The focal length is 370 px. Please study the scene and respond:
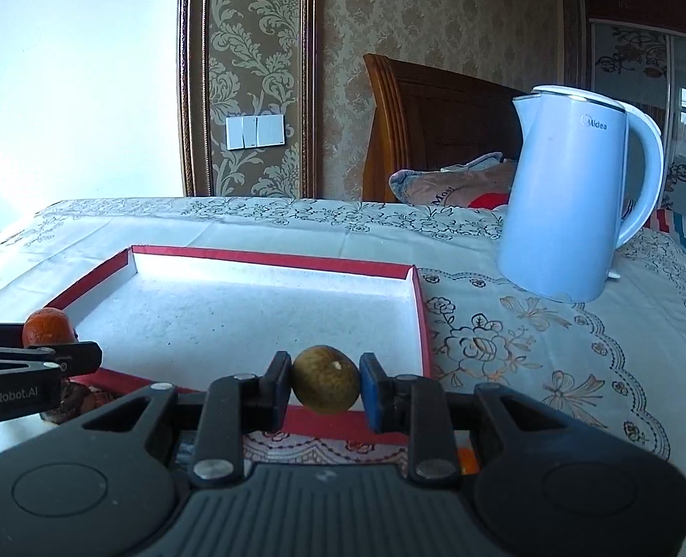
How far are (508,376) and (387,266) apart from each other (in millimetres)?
155

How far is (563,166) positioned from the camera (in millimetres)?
340

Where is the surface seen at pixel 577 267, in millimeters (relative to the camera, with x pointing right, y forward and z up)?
(261, 363, 11)

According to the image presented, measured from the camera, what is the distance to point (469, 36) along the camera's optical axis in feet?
4.640

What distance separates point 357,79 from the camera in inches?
45.67

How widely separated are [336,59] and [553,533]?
1.284 meters

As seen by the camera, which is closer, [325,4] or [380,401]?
[380,401]

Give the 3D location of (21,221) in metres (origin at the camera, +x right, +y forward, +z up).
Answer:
(-0.676, 0.580, 0.116)

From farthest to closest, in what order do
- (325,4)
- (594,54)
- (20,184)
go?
(594,54), (325,4), (20,184)

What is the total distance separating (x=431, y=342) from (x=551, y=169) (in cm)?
22.9

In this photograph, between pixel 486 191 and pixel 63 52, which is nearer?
pixel 63 52

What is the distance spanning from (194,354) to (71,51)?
895mm

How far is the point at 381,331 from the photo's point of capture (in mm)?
318

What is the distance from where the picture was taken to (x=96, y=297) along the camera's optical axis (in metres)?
0.327

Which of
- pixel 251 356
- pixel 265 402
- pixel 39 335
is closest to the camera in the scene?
pixel 265 402

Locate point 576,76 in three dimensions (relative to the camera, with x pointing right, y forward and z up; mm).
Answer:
(1846, 2228, 1540)

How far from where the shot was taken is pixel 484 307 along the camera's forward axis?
36.0 centimetres

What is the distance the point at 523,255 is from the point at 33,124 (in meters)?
1.062

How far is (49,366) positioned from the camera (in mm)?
119

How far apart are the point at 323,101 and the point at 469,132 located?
68.0 centimetres

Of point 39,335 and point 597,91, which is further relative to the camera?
point 597,91

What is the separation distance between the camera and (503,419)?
72 mm

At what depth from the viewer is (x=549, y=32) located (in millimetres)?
1853
